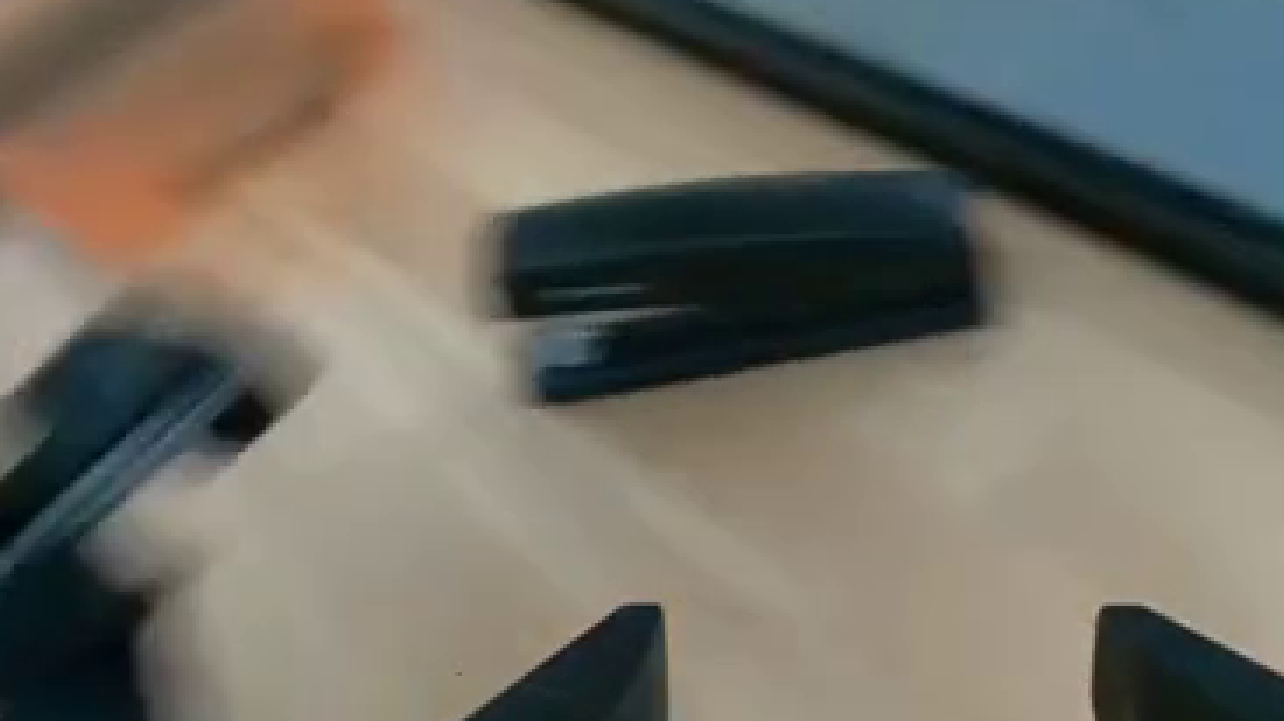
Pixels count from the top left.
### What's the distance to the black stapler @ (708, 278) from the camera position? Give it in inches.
13.1 inches

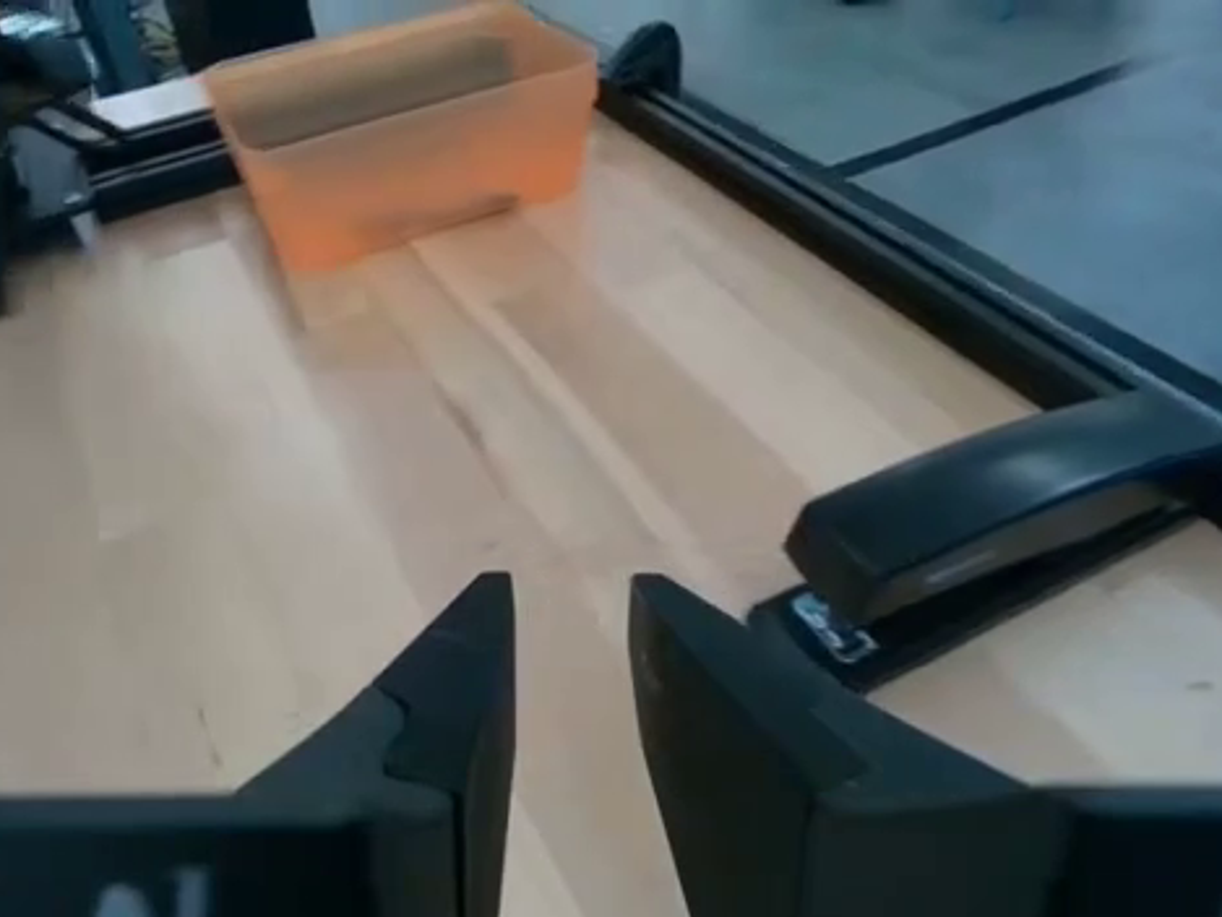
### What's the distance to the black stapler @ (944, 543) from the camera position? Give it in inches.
8.5 inches

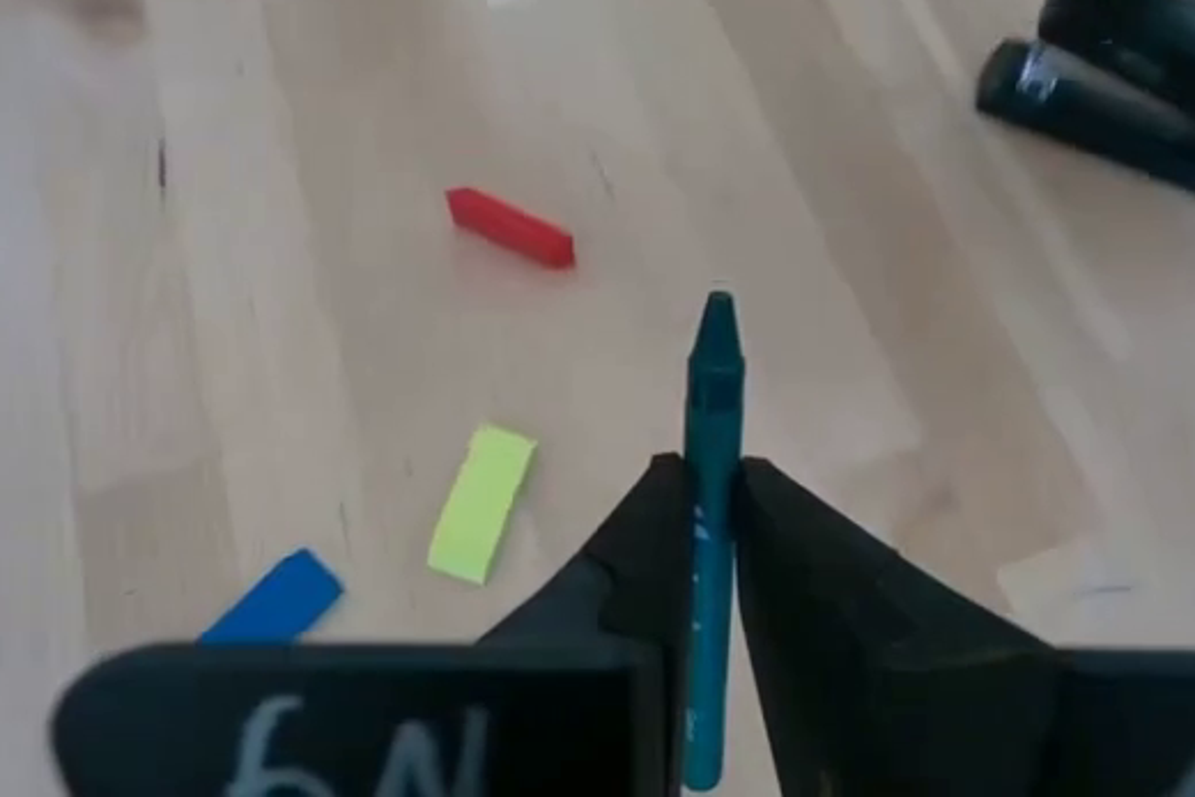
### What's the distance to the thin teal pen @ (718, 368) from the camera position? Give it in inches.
4.0 inches

